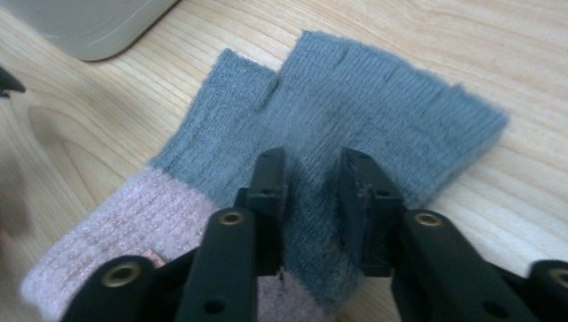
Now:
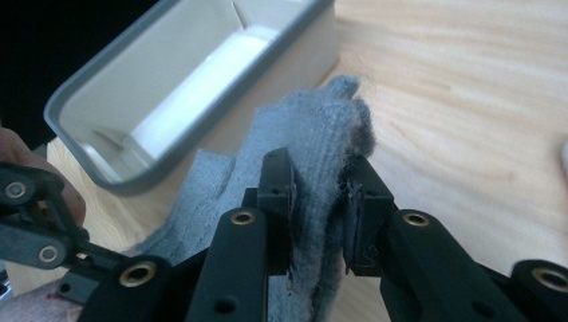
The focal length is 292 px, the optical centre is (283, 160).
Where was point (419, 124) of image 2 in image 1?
out of view
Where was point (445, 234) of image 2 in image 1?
on the gripper
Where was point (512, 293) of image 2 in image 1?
on the gripper
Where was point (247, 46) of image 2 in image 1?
out of view
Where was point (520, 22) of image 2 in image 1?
out of view
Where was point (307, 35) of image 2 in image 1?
out of view
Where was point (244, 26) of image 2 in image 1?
out of view
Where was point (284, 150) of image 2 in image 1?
moved
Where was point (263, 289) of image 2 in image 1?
on the gripper
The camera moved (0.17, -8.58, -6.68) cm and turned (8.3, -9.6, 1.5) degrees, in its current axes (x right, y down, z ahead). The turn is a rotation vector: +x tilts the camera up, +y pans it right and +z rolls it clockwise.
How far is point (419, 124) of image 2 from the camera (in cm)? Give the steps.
Same point in image 1: out of view, so can't triangulate
Estimated depth: about 25.1 cm
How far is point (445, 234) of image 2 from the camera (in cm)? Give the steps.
Same point in image 1: it moves with the camera, so can't triangulate
Estimated depth: about 6.5 cm
